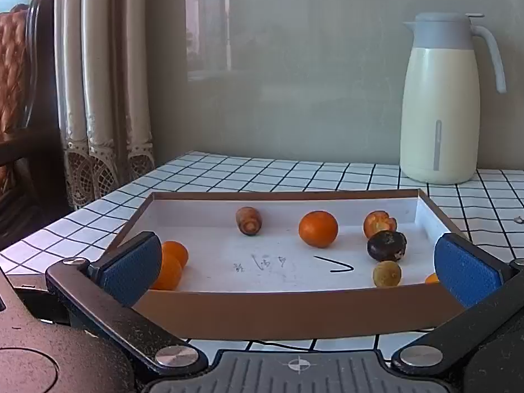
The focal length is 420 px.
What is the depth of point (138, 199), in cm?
58.7
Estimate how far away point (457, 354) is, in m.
0.061
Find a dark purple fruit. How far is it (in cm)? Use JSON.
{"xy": [388, 244], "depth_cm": 40.9}
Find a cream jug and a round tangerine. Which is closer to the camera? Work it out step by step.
Cream jug: pixel (440, 99), depth ≈ 62.0 cm
Round tangerine: pixel (316, 229), depth ≈ 43.7 cm
Compare the depths: 43.7 < 62.0
Answer: round tangerine
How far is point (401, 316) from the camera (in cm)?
29.9
